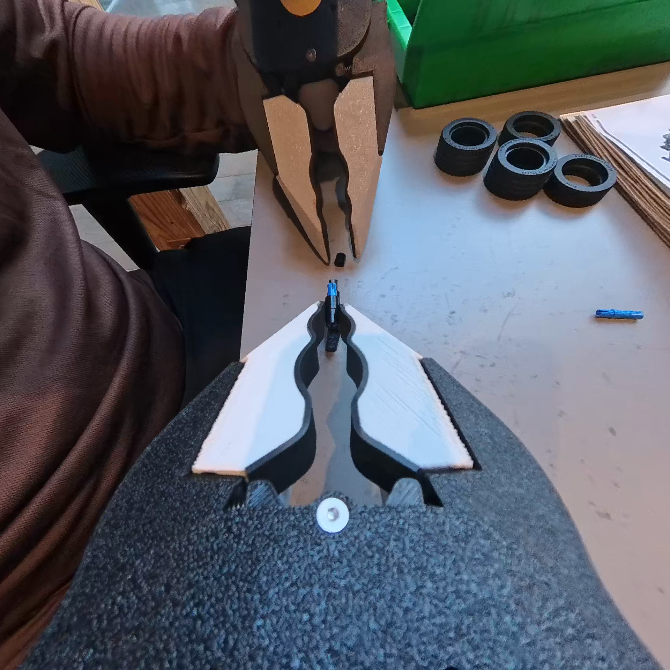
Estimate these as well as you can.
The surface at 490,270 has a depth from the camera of 7.8 in.
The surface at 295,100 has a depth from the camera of 7.1 in.
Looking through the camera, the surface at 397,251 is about 8.4 in away.
